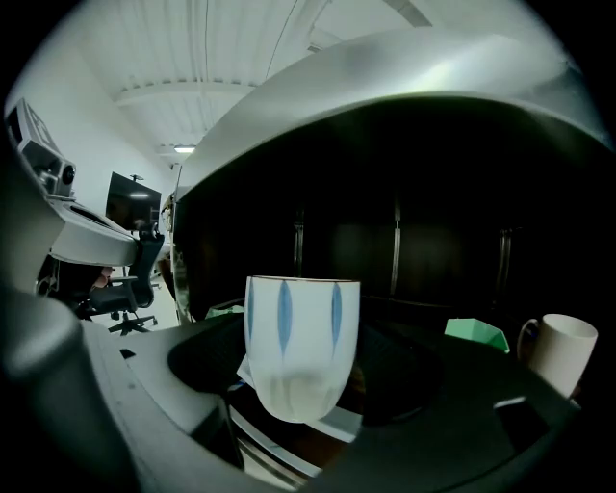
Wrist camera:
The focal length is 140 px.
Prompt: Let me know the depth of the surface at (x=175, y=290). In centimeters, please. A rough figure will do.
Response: 23 cm, roughly.

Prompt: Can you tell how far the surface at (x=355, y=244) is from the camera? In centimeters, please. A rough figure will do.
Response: 48 cm from the camera.

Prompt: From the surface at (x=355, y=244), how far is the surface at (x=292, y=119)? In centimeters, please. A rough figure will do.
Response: About 46 cm.

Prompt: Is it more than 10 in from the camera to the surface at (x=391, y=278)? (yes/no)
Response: yes

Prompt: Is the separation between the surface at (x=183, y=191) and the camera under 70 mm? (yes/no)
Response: no

